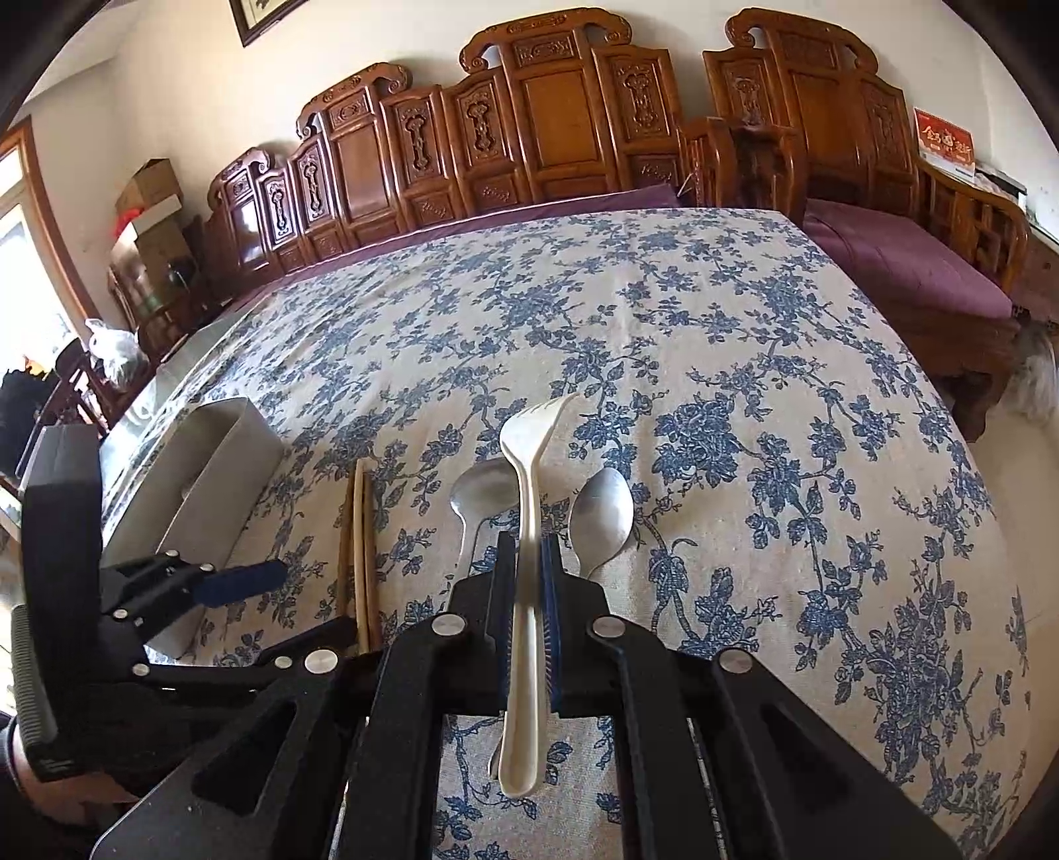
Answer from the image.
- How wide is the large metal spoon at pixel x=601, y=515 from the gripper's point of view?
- 3.0 cm.
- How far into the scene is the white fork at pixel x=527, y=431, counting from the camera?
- 15.4 cm.
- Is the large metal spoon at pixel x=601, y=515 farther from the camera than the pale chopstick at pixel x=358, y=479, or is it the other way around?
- The pale chopstick.
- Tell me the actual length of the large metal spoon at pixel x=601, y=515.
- 4.5 cm.
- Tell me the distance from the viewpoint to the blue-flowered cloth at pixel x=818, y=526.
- 15.5 cm.
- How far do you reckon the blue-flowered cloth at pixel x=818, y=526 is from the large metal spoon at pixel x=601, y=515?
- 10.8 cm.
